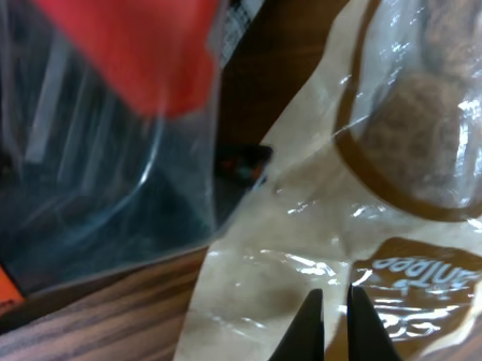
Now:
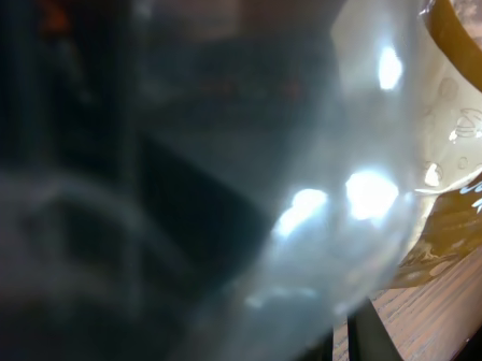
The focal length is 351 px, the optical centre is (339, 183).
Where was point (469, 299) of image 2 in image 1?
out of view
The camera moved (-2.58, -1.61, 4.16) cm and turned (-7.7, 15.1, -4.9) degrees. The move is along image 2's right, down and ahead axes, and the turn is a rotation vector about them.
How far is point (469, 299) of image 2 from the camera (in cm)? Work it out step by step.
Match in image 1: out of view, so can't triangulate
Estimated depth ≈ 23.2 cm
